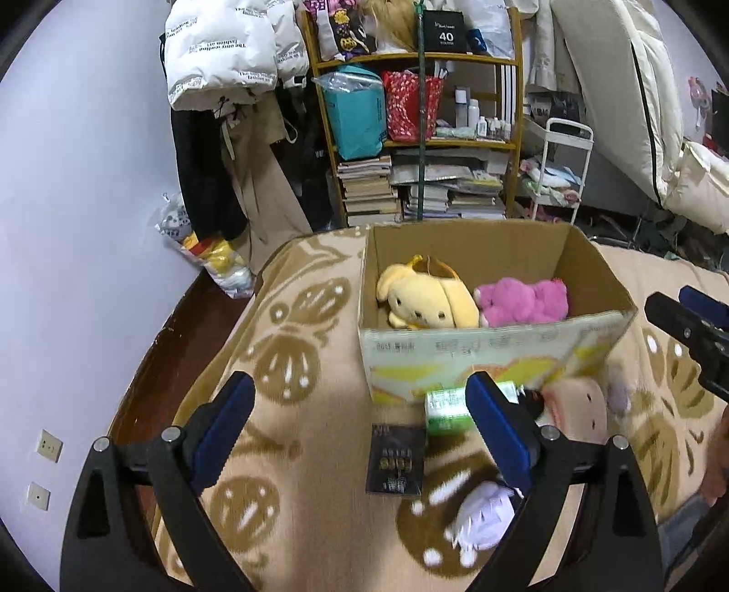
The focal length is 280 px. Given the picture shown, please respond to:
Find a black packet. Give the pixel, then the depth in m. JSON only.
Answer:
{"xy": [395, 458], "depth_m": 0.202}

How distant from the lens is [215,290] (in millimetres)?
1141

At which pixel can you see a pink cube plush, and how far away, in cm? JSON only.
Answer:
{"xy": [577, 403], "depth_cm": 17.3}

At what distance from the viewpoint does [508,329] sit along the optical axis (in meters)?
0.165

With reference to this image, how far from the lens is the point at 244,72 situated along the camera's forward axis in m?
0.437

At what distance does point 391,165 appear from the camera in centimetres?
95.5

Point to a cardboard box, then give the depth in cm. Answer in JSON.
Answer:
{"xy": [492, 360], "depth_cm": 19.3}

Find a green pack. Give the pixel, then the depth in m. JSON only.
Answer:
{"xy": [449, 405], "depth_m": 0.197}

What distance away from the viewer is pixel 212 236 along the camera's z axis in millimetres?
861

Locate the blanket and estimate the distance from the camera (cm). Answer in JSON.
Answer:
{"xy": [296, 364], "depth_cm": 32.0}

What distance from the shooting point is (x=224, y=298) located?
1110 millimetres

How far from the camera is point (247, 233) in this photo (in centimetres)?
94.0

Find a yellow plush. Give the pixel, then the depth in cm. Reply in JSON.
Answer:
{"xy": [424, 298], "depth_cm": 26.8}

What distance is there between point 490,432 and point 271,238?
106.1 centimetres

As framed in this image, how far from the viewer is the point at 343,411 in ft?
0.875

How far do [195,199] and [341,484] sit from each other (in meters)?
0.869

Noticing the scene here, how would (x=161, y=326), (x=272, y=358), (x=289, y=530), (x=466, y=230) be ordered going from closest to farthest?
1. (x=289, y=530)
2. (x=466, y=230)
3. (x=272, y=358)
4. (x=161, y=326)

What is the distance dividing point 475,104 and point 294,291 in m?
0.949

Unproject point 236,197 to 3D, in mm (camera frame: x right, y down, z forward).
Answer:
(-416, -333, 841)

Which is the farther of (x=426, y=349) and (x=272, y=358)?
(x=272, y=358)

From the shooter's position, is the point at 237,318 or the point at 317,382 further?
the point at 237,318

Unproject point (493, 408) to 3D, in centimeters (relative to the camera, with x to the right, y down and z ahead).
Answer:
(4.5, 3.8, 8.2)

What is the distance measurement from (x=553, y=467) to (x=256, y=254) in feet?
3.554
